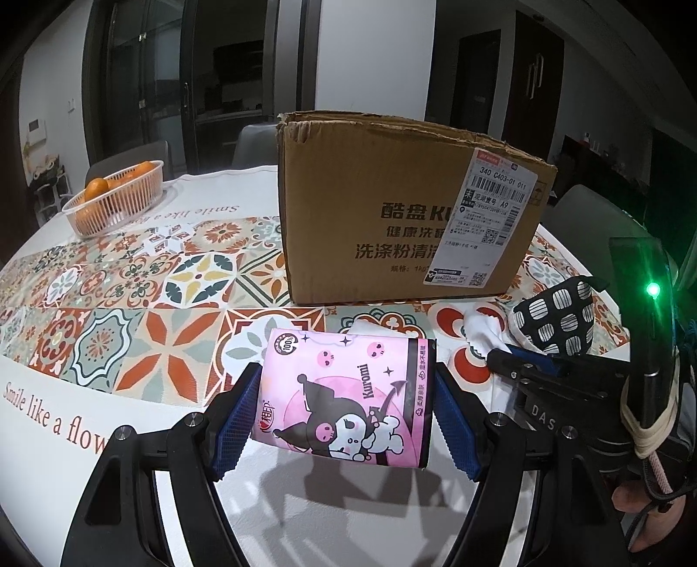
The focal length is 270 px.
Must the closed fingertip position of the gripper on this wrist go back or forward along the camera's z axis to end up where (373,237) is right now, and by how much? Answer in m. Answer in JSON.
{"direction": "forward", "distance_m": 0.059}

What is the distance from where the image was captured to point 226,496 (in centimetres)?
11.2

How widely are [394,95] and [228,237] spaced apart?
1.29 m

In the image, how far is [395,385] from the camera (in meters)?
0.10

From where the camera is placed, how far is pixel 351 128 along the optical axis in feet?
0.44

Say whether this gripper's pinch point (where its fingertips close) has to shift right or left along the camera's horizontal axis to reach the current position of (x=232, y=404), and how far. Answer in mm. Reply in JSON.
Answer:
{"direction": "left", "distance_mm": 39}

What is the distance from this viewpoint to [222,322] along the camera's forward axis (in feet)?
0.70

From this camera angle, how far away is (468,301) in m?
0.25

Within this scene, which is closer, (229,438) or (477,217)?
(229,438)

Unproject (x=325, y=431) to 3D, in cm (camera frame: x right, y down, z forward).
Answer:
(-0.8, 5.1, 9.3)

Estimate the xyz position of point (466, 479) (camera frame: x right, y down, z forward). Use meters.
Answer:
(0.076, 0.114, 0.126)

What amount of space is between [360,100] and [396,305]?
1315 mm

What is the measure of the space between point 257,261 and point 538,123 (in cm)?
290.9

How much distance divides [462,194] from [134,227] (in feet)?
1.60

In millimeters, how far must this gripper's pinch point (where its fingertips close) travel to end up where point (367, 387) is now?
34

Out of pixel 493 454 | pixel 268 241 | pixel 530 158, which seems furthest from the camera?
pixel 268 241

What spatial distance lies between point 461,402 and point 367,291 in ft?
0.50

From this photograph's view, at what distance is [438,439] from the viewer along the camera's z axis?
0.15m

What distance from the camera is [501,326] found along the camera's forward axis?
8.91 inches

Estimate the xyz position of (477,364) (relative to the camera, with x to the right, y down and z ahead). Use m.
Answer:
(0.107, 0.055, 0.194)

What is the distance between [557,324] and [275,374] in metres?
0.23

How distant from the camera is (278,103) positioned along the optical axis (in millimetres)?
1201

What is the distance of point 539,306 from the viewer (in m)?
0.19

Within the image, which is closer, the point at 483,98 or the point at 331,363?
the point at 331,363

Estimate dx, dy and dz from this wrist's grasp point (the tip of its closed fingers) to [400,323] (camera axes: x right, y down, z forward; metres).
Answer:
(0.047, -0.012, 0.093)

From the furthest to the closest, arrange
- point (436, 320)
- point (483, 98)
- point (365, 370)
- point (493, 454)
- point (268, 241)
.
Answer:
point (483, 98) > point (268, 241) > point (436, 320) > point (365, 370) > point (493, 454)

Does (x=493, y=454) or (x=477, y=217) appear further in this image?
(x=477, y=217)
